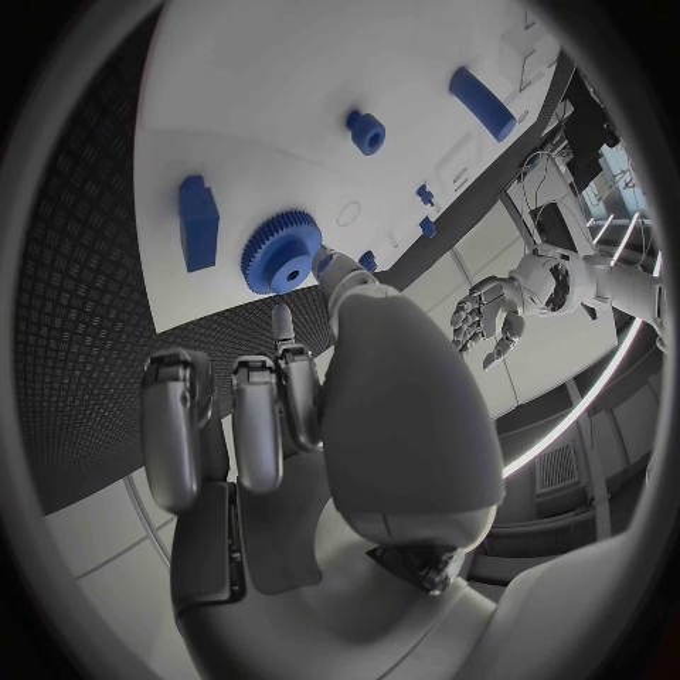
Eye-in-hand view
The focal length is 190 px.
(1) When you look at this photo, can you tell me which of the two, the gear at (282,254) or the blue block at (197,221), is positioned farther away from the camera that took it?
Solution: the gear
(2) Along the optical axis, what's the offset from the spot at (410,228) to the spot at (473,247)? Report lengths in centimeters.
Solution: approx. 79.7 cm
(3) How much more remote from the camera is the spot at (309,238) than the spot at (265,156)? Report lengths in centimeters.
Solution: approx. 5.6 cm
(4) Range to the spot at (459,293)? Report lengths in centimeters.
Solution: approx. 120.2 cm
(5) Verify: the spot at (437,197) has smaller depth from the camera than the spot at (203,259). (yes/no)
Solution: no
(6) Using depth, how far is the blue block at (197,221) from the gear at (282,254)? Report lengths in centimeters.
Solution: approx. 6.7 cm
